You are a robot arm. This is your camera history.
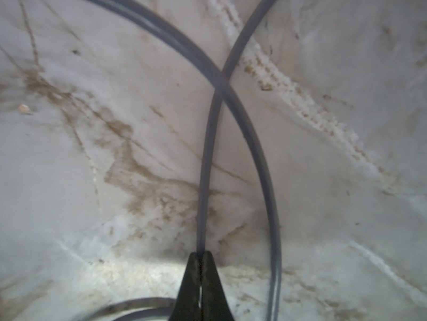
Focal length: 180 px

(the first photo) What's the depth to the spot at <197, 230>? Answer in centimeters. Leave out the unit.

9.6

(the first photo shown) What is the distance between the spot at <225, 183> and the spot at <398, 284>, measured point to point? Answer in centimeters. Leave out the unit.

10.8

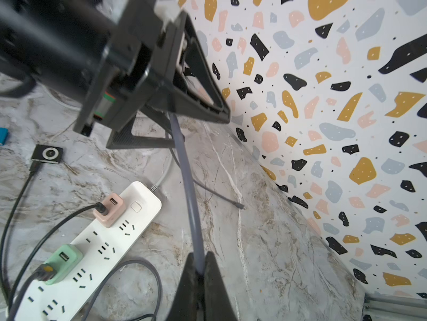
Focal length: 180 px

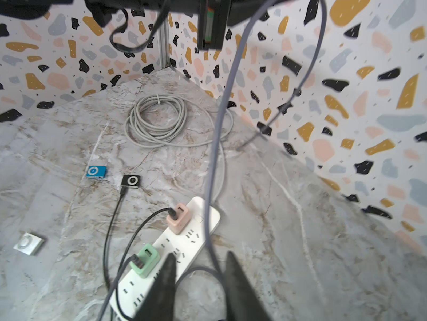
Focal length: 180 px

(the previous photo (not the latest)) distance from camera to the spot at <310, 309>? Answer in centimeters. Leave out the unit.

42.4

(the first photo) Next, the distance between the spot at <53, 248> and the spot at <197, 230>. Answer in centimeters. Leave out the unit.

8.0

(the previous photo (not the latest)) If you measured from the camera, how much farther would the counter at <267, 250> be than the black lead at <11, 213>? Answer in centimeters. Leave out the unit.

18.4

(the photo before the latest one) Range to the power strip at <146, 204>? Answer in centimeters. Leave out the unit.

32.9

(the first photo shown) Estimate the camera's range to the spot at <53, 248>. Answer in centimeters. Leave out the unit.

9.3

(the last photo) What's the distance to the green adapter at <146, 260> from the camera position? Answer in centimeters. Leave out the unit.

27.4

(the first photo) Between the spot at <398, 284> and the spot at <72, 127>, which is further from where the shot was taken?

spot at <398, 284>

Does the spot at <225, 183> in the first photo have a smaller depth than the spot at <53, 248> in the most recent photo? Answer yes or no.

yes

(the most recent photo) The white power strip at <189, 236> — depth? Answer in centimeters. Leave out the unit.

34.9

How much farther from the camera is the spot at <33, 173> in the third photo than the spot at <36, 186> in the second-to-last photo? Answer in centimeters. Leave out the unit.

11.1

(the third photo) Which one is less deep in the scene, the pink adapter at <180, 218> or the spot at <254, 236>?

pink adapter at <180, 218>

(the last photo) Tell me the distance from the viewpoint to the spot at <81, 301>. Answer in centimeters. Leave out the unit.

28.8

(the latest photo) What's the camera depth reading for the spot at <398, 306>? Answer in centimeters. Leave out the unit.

36.4

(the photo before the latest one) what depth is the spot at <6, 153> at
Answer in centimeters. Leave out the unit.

28.6

